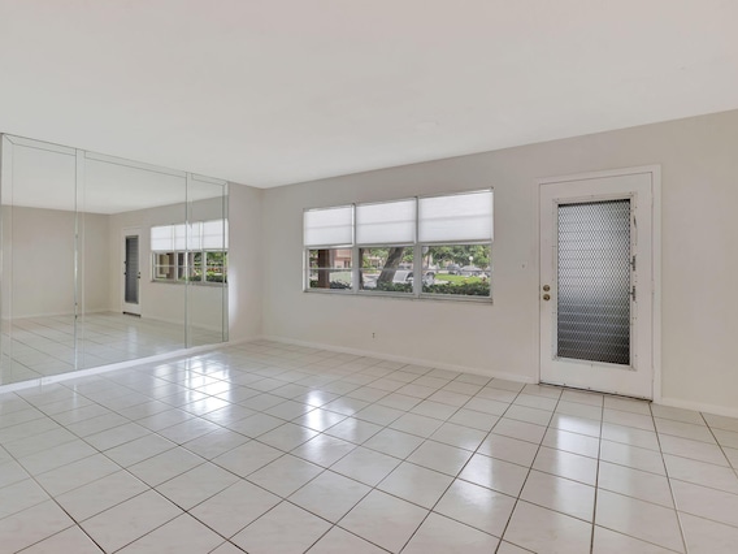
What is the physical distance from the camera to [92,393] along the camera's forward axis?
3826mm

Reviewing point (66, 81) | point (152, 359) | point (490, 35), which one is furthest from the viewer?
point (152, 359)

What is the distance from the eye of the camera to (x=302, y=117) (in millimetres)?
3395

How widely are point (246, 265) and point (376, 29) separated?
4864 mm

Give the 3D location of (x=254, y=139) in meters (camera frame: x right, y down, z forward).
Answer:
(-1.25, -1.50, 4.00)

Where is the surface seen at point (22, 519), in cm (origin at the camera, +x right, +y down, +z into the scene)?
(-181, 127, 193)

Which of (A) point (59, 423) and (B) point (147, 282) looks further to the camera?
(B) point (147, 282)

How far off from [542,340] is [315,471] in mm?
2847

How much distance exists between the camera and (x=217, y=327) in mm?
5936

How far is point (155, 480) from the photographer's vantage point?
7.48 ft

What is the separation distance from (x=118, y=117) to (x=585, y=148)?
4577mm

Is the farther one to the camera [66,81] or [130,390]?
[130,390]

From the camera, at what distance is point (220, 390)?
12.8 ft

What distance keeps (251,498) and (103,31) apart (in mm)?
2851

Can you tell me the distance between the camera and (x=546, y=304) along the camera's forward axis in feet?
13.1

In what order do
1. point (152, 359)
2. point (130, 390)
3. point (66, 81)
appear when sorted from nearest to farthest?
point (66, 81) → point (130, 390) → point (152, 359)

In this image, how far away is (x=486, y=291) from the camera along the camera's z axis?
442 centimetres

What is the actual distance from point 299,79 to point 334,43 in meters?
0.54

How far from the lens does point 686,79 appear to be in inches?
105

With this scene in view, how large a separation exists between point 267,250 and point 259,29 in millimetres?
4630

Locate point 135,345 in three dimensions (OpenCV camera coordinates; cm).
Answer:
(-321, 94, 506)

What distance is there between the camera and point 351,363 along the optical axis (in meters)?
4.95

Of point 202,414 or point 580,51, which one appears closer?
point 580,51
